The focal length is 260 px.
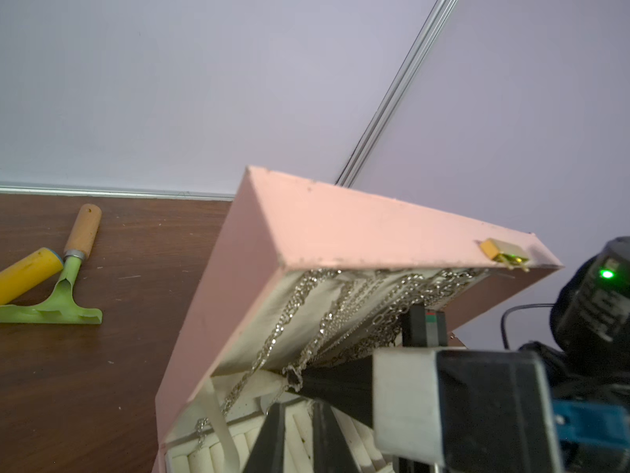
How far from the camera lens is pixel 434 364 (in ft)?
0.283

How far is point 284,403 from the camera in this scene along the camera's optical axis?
0.655 feet

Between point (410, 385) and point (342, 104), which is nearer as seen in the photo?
point (410, 385)

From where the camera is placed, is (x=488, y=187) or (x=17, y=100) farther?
(x=488, y=187)

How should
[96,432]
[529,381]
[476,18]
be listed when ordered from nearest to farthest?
[529,381]
[96,432]
[476,18]

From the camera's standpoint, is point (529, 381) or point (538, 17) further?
point (538, 17)

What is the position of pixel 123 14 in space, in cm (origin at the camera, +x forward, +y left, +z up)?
(31.8, 23.4, 25.1)

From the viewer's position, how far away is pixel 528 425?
0.235 feet

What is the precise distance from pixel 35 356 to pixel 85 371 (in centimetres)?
4.2

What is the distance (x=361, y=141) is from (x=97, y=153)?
56.5 centimetres

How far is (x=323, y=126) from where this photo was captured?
0.616 m

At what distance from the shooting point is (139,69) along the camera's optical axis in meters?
0.357

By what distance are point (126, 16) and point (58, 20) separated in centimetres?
7.1

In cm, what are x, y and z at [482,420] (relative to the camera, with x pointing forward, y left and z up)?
(7.6, -4.7, -4.9)

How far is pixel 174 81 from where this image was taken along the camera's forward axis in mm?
389

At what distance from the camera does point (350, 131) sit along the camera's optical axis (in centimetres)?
68.0

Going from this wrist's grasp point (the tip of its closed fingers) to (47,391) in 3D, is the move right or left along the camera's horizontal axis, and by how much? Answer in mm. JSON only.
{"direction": "left", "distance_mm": 212}

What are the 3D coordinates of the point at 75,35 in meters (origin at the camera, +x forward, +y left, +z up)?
(0.304, 0.283, 0.221)

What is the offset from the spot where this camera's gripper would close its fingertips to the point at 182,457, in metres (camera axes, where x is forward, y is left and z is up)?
(0.055, 0.073, -0.068)

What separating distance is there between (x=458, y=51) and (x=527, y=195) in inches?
11.81

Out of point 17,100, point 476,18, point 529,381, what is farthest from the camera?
point 476,18

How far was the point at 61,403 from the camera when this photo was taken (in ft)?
0.627

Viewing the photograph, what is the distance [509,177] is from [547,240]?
122 millimetres

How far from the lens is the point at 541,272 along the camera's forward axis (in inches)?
6.35

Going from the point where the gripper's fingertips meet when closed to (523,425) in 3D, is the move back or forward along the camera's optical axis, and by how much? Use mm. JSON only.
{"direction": "back", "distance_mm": 20}

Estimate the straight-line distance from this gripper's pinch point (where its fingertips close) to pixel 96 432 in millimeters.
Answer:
212

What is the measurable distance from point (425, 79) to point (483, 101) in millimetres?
134
